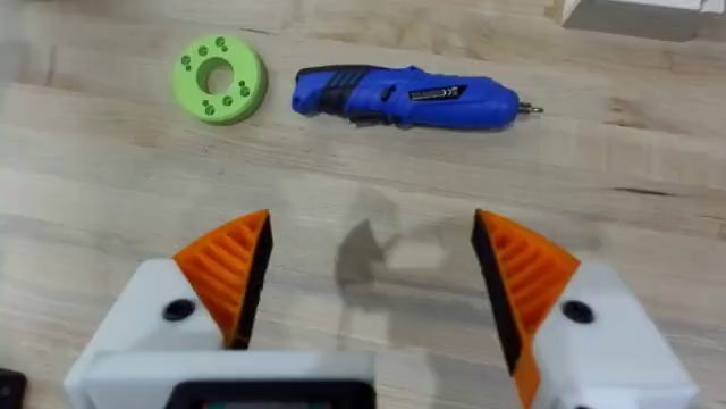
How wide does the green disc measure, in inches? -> 3.6 inches
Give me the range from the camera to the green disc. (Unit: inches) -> 15.7 inches
